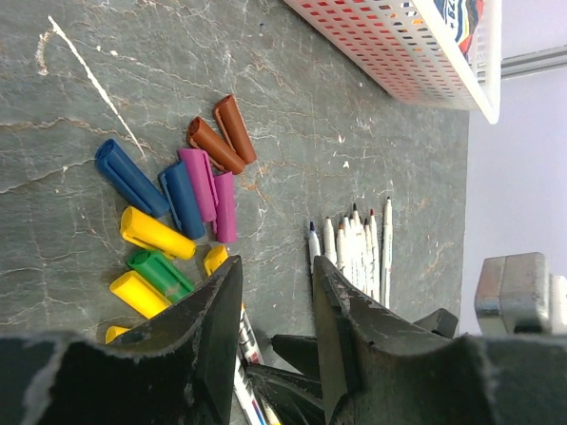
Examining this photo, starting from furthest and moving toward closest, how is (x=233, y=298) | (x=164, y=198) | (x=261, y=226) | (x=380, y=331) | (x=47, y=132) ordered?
(x=261, y=226) > (x=164, y=198) > (x=47, y=132) > (x=233, y=298) > (x=380, y=331)

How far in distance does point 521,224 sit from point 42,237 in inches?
31.07

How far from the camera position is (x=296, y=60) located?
286 mm

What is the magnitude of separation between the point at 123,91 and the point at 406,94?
31.0cm

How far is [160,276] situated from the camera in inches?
7.03

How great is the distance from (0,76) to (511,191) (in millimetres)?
813

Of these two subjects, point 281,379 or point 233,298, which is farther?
point 281,379

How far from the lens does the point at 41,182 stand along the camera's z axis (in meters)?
0.148

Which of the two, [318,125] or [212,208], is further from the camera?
[318,125]

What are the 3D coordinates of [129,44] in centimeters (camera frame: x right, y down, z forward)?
(-7.4, -8.1, 17.8)

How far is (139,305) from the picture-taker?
0.564 ft

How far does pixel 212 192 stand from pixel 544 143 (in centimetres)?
75.1

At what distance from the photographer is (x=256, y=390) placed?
237 millimetres

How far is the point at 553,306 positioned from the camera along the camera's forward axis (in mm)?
124

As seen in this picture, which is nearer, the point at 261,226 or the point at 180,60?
the point at 180,60

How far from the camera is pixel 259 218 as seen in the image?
0.252 metres

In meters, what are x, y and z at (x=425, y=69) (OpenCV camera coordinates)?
(0.121, -0.122, 0.315)

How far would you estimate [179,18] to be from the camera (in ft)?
0.659

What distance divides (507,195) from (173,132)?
2.406 ft

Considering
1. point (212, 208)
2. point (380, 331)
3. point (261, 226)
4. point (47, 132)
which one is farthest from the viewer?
point (261, 226)

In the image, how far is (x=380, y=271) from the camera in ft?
1.339

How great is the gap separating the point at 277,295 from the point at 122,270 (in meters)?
0.121

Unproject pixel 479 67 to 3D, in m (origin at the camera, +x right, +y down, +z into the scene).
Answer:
(0.218, -0.162, 0.411)
